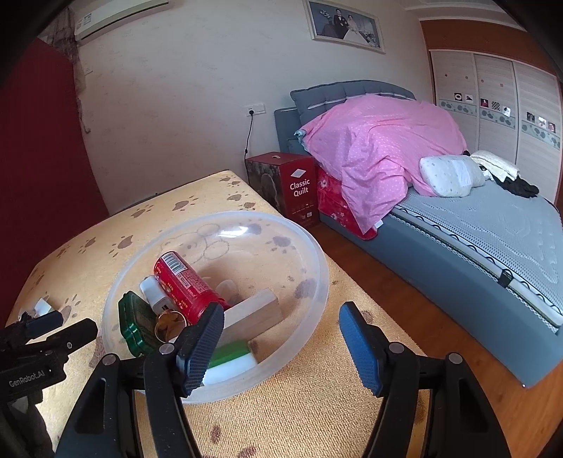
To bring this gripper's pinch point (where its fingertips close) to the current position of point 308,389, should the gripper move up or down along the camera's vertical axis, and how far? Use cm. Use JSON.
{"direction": "down", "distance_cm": 5.8}

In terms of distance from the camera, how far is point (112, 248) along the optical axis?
31.8 cm

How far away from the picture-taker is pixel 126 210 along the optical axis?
0.469m

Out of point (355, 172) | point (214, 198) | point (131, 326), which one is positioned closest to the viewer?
point (131, 326)

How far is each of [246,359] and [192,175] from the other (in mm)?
1694

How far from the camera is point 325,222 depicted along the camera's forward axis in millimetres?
1536

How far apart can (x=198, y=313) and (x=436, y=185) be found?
1.183m

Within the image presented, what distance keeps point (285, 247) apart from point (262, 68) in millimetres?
1816

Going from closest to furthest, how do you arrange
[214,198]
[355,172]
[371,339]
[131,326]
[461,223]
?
[371,339], [131,326], [214,198], [461,223], [355,172]

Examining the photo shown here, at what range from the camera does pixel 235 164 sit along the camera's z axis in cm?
163.5

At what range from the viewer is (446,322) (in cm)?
76.2

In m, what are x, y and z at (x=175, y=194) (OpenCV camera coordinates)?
(-0.265, -0.134, 0.479)

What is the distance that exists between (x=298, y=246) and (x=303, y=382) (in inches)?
5.69

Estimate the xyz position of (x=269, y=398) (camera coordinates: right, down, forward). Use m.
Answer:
(-0.009, 0.101, 0.121)

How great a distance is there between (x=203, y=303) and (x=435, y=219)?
99.2 cm

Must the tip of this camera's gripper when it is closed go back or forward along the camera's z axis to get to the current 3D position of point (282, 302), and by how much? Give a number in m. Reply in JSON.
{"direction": "forward", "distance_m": 0.060}

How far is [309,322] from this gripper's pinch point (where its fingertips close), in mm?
21

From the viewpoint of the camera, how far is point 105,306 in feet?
0.528

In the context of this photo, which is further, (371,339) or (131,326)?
(131,326)

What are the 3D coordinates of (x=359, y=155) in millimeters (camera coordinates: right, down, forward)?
(397, -485, 1007)

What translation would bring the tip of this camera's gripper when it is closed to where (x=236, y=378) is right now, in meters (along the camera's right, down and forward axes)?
(-0.027, 0.038, -0.022)

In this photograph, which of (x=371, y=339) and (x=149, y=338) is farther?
(x=149, y=338)

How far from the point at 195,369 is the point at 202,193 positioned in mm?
439

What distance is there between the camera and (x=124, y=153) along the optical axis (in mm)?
1193

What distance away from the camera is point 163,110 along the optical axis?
3.897 feet

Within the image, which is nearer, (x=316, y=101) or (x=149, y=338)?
(x=149, y=338)

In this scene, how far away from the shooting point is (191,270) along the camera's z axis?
0.182 m
